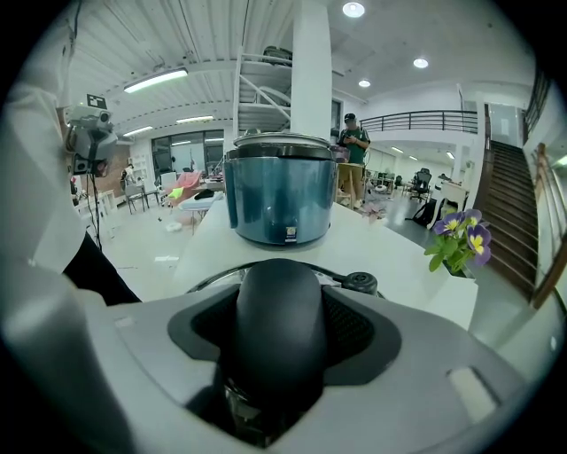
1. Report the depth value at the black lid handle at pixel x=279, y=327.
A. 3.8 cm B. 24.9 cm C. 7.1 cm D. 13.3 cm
C
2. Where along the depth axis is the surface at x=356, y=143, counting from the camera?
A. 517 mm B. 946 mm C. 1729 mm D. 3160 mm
C
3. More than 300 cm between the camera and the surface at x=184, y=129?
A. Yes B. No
A
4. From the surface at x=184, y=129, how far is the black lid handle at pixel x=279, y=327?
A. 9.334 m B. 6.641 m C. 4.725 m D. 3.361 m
B
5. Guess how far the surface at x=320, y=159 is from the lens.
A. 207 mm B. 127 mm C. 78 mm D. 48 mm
A
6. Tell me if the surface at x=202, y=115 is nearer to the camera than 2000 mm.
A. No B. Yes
A
